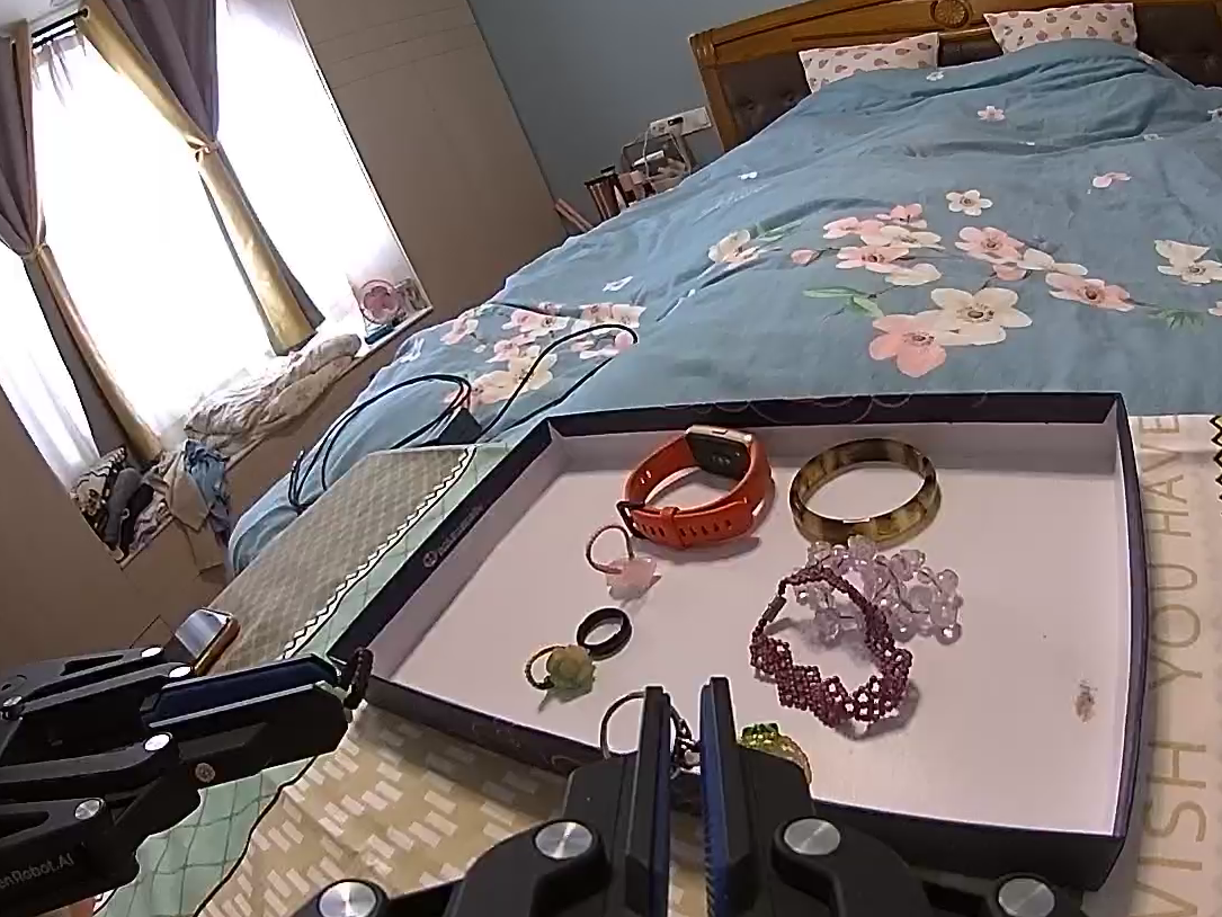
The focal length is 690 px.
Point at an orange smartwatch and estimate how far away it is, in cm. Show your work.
Pixel: (733, 455)
Edge pixels: (621, 513), (768, 464)
Size in pixels = sqrt((768 - 621)^2 + (513 - 464)^2) = 155 px
Real size: about 6.8 cm
Distance = focal length * real size / size in pixels = 690 * 6.8 / 155 = 30.3 cm
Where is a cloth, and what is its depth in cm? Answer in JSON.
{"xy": [1066, 216], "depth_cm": 70.2}
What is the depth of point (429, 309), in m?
2.38
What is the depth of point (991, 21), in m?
1.41
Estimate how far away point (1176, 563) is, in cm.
19.7
